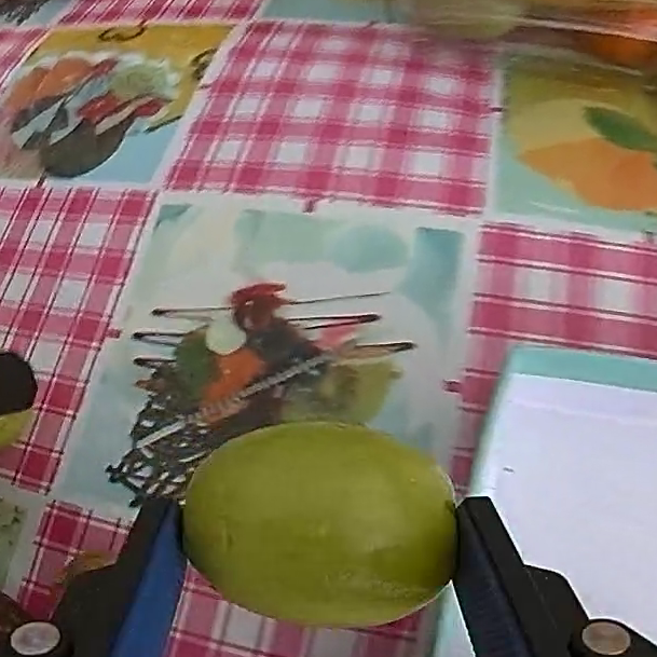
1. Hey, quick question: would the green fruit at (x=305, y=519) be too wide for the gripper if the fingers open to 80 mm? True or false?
false
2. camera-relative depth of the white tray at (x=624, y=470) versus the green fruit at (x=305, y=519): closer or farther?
farther
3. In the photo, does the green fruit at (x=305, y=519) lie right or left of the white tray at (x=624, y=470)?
left
